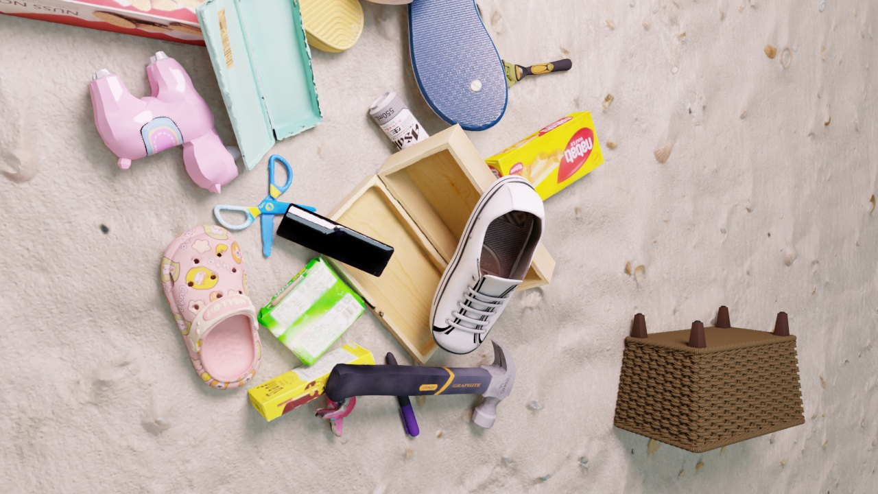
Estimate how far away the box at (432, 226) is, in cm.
85.0
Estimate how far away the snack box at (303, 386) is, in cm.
78.7
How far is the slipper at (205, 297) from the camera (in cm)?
71.1
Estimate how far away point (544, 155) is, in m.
0.952
